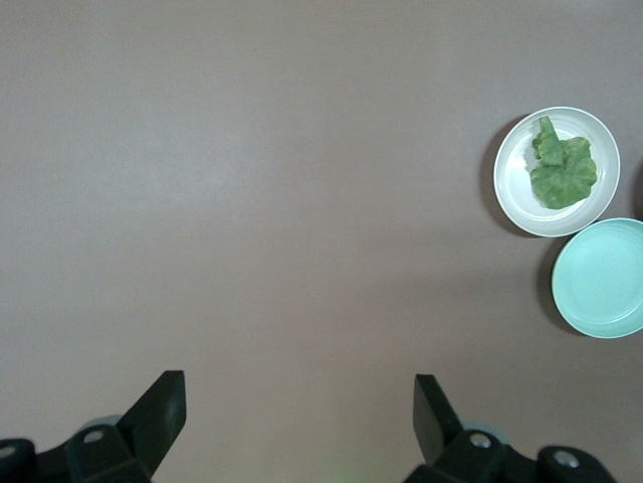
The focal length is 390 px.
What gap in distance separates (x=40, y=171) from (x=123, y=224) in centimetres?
15.0

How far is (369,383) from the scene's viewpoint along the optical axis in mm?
661

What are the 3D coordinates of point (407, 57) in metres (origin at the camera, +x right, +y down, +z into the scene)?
(0.127, -0.287, 0.592)

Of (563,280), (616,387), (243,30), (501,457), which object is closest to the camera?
(501,457)

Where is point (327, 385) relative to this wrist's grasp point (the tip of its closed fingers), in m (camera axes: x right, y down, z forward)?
(0.014, 0.175, 0.496)

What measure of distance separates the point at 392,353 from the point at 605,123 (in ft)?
1.644

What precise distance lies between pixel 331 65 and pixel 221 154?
0.216 metres

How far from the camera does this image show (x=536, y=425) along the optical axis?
2.217ft

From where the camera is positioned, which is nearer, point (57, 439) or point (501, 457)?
point (501, 457)

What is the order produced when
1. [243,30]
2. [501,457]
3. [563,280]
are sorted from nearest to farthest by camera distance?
[501,457] → [243,30] → [563,280]

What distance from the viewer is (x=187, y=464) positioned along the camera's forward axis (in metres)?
0.677

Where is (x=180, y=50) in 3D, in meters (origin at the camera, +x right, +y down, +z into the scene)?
(-0.219, -0.295, 0.586)

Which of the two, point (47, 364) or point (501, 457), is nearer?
point (501, 457)

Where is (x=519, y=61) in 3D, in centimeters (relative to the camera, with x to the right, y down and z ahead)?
(30.1, -28.3, 59.5)

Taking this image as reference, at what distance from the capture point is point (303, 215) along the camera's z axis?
622 mm

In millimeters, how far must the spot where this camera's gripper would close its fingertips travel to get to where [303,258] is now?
469

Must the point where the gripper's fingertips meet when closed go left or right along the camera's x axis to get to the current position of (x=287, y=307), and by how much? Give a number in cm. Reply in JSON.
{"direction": "left", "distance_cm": 5.0}

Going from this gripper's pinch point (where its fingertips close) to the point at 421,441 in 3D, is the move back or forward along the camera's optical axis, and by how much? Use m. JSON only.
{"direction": "back", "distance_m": 0.027}

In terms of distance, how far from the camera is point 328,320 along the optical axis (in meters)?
0.645

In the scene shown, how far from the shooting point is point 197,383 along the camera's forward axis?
657 millimetres

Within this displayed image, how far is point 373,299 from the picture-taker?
0.642 metres

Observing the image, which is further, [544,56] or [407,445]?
[407,445]

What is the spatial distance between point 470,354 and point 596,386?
0.758 feet

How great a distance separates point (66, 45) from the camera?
58.3 cm

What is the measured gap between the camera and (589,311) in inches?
25.14

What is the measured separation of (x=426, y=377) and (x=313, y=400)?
22.32 inches

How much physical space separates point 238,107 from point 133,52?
6.97 inches
